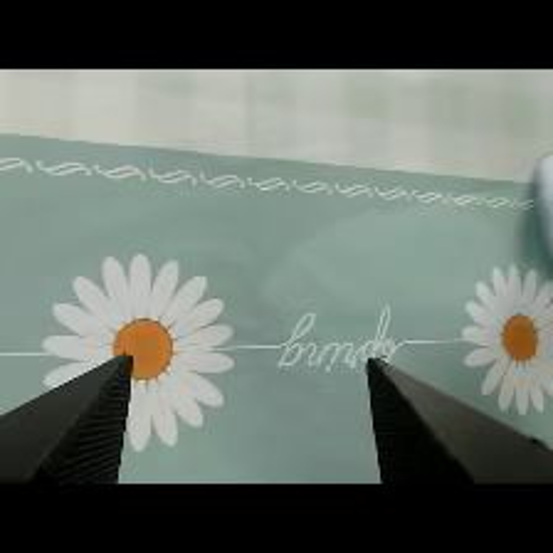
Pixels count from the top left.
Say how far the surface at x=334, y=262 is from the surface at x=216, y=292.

Approximately 93 mm

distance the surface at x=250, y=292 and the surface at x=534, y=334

Approximately 255 mm

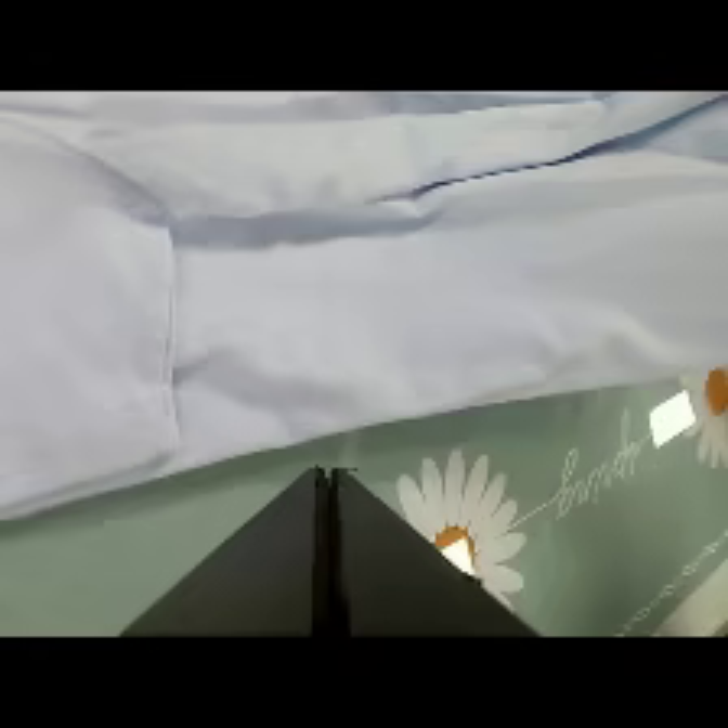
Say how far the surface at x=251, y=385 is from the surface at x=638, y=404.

Approximately 310 mm

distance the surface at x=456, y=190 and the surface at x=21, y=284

Approximately 230 mm

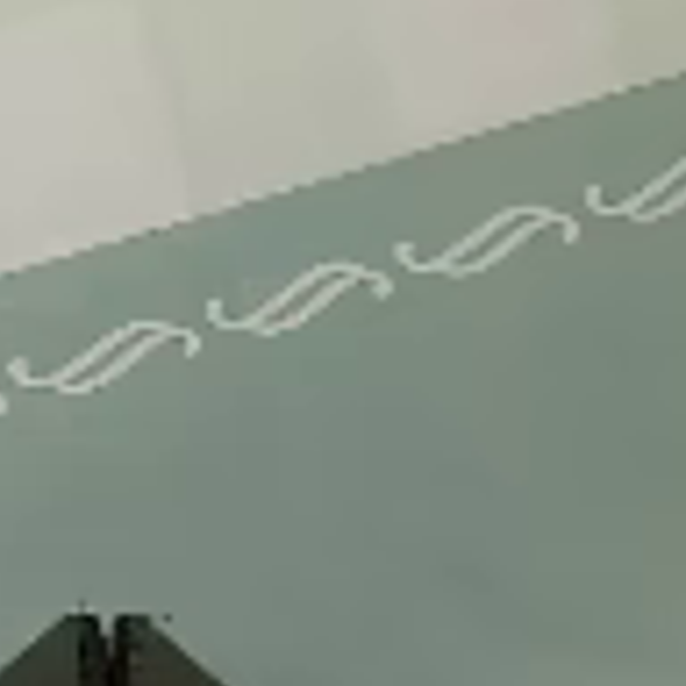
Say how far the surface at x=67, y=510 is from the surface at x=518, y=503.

Approximately 83 mm

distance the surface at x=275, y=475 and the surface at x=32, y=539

Approximately 45 mm

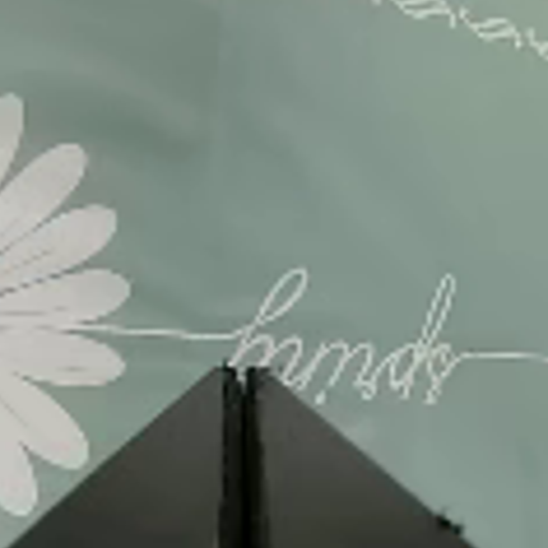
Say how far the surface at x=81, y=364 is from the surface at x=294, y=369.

Approximately 72 mm

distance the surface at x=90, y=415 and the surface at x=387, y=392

Approximately 108 mm

